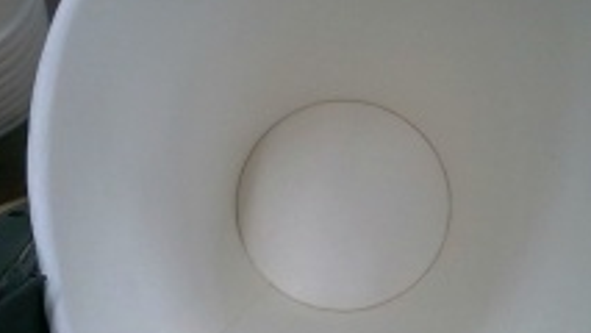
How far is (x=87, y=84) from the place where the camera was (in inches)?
3.29

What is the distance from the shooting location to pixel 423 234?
0.127 metres

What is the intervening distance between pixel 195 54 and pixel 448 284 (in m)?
0.062

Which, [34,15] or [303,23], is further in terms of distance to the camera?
[34,15]

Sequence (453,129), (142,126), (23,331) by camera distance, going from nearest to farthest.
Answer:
(23,331) < (142,126) < (453,129)

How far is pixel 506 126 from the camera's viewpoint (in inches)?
3.96

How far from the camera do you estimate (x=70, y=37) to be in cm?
7.9

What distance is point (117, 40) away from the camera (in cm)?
8.7

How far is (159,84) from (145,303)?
1.37 inches

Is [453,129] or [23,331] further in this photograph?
[453,129]

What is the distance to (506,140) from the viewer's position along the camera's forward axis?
0.332ft

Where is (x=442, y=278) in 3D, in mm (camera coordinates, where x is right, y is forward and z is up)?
(28, 117, -22)

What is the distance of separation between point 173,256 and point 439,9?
0.060m

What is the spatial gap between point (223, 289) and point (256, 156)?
32mm

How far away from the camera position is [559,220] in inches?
3.56

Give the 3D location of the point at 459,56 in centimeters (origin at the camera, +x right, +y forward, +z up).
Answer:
(2.7, 10.3, 1.8)

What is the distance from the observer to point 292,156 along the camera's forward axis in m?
0.134

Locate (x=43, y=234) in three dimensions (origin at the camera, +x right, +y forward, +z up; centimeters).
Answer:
(-3.4, 7.8, -0.9)

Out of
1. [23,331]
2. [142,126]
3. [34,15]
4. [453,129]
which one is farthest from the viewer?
[34,15]

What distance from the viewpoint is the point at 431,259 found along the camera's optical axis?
0.411ft

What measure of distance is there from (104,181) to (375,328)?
61 millimetres

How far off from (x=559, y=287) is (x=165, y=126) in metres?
0.065
